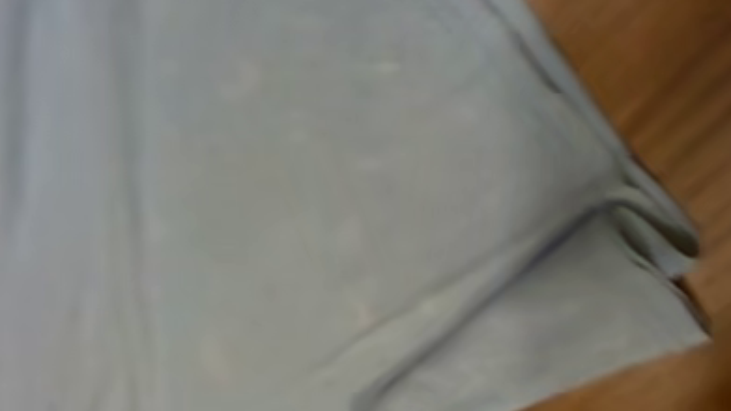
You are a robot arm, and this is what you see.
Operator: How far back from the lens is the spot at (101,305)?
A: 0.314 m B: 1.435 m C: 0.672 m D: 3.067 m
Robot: A
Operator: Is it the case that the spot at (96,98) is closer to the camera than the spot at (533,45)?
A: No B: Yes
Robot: A
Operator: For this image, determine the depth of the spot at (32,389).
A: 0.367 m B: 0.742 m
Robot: A
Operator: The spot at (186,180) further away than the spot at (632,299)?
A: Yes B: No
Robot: A
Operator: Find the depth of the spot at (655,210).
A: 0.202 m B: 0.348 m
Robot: A
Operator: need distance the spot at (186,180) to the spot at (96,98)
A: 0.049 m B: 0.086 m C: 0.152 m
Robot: A
